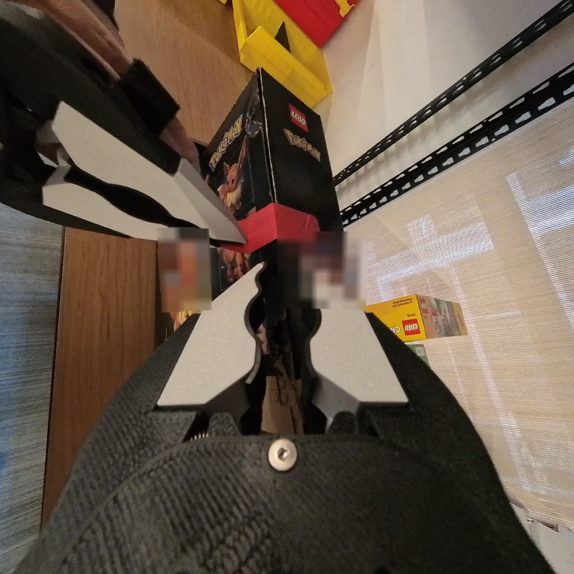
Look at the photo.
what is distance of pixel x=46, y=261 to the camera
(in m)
1.179 meters
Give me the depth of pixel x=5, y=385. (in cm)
98.8 centimeters
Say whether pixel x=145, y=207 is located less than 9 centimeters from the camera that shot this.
no
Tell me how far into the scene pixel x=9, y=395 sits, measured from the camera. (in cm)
98.5 centimeters
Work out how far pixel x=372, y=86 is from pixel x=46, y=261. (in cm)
156.6 centimeters
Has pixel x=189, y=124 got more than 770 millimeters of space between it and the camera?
no
